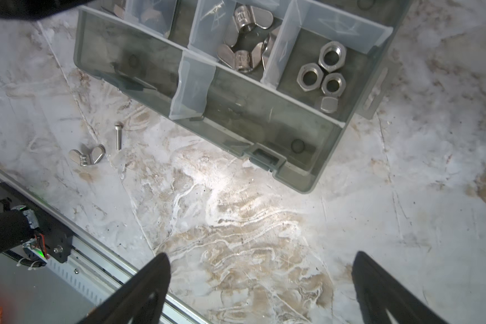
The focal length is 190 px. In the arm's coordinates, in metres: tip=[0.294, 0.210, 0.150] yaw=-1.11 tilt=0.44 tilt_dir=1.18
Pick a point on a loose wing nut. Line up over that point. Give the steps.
Loose wing nut: at (88, 156)
Spot straight below the gripper: (293, 185)
Error right in the picture ≈ -0.312 m
Error up in the picture ≈ 0.022 m
Picture right, in the arm's axes = (cos(yaw), sin(yaw)) = (cos(-1.11), sin(-1.11)) = (0.445, -0.896)
Picture up, in the arm's axes = (-sin(yaw), cos(yaw)) = (0.896, 0.445)
Move = error right × picture right + error up × picture up = -0.312 × (0.445, -0.896) + 0.022 × (0.896, 0.445) = (-0.119, 0.289) m
Target = tip + move = (0.294, 0.210) + (-0.119, 0.289) = (0.175, 0.499) m
Distance to move = √((-0.119)² + 0.289²) = 0.313 m
Already lined up (within 0.02 m)? 0.313 ≥ 0.02, so no
